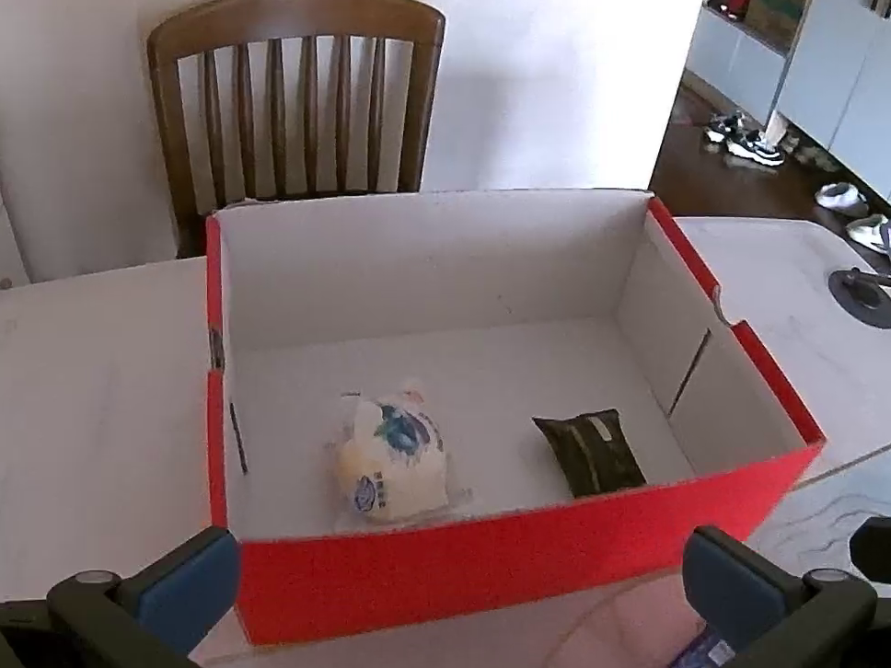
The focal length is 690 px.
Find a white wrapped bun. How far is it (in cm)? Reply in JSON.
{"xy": [392, 465], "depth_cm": 33.5}
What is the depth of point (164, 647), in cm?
7.4
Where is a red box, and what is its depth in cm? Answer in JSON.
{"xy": [470, 566], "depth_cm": 28.0}
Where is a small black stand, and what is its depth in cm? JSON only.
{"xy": [880, 294], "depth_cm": 58.6}
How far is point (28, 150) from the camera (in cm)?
92.2
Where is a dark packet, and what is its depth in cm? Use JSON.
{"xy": [590, 451], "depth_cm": 37.4}
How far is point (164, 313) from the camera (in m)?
0.45
